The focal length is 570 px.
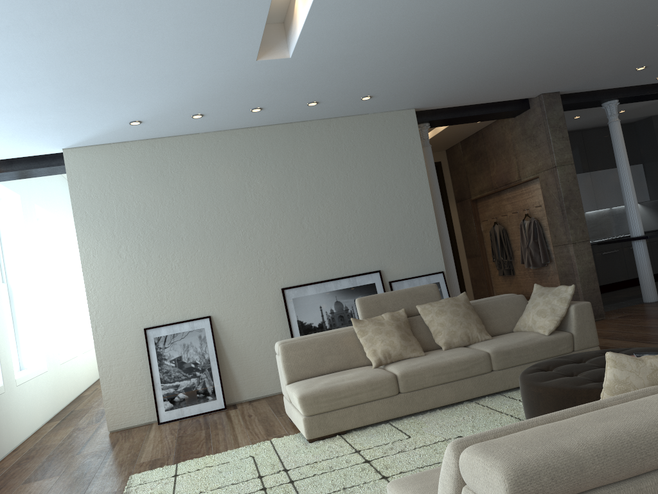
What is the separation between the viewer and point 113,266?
19.7 ft

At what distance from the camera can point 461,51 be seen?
17.3ft

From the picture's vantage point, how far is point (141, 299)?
604 centimetres

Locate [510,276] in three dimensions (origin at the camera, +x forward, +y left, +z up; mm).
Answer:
(9019, -2873, -473)

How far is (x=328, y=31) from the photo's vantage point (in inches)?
169

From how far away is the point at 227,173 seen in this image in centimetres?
637

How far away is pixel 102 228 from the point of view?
6.02 meters

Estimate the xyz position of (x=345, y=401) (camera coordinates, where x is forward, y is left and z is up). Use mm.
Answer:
(4199, -121, -1139)

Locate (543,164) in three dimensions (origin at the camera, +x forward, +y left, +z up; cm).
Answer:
(757, -286, 109)

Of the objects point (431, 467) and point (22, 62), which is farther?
point (22, 62)

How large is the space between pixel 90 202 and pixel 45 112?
4.37 ft

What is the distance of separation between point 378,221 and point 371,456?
3.52 m

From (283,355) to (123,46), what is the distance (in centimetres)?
263

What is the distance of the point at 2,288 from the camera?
743cm

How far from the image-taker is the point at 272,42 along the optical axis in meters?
4.64

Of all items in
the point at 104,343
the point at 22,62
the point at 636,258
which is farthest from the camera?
the point at 636,258

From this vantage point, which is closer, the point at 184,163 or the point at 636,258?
the point at 184,163

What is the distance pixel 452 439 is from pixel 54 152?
497cm

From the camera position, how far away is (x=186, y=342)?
19.9 feet

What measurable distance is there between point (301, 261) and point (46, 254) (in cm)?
545

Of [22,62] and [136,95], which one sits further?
[136,95]

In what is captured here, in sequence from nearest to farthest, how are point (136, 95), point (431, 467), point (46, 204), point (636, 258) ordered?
1. point (431, 467)
2. point (136, 95)
3. point (636, 258)
4. point (46, 204)

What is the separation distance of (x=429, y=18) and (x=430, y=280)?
325cm
